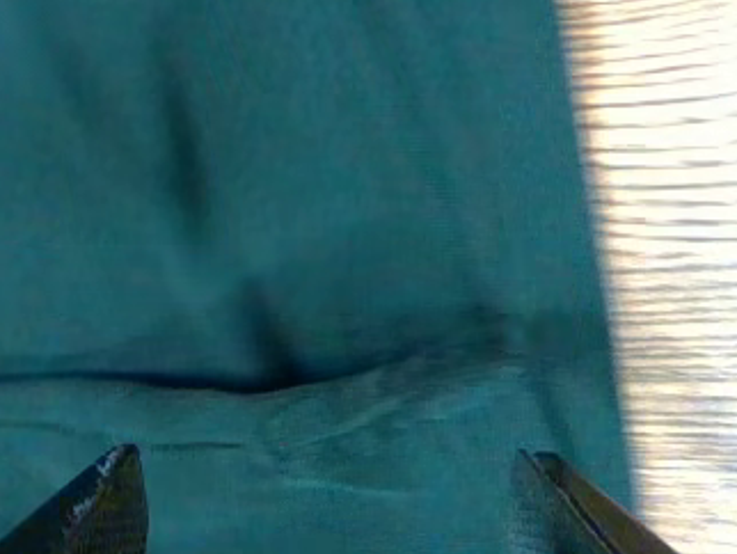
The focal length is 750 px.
Measured at the fingertips, my distance to the fabric at pixel (101, 140) is 0.12 meters.
